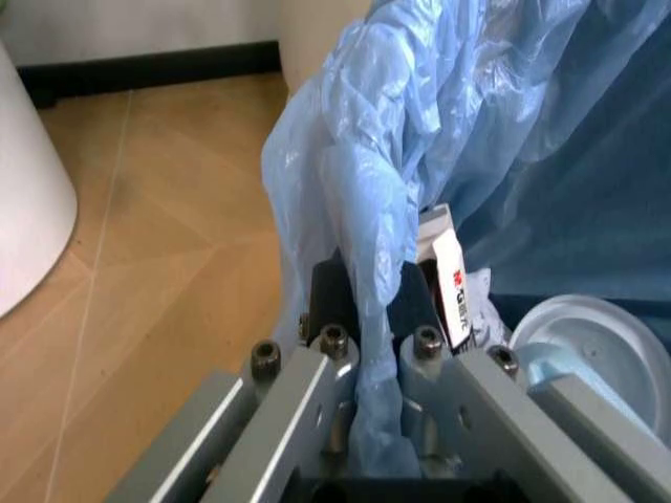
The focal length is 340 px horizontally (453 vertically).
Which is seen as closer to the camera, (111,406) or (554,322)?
(554,322)

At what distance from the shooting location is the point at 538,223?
22.3cm

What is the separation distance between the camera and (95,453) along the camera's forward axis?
1.352 ft

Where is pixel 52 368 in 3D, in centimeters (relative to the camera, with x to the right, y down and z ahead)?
(-38.9, 12.2, 46.5)

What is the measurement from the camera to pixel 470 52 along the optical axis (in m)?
0.149

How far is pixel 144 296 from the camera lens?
53.1cm

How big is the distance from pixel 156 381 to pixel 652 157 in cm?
52.6

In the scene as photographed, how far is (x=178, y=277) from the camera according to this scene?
0.552 meters

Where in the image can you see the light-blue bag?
[356, 199]

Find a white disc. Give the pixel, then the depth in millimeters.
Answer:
(592, 351), 207 millimeters

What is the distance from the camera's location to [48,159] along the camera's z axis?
1.760 ft

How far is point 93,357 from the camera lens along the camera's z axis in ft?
1.558

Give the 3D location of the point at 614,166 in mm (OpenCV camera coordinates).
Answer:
(153, -35, 182)

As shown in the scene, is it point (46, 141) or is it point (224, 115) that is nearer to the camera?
point (46, 141)

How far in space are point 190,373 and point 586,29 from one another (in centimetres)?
49.1

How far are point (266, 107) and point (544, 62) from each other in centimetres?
71.9

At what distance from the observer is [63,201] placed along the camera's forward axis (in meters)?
0.564

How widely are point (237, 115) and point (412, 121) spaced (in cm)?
73.4
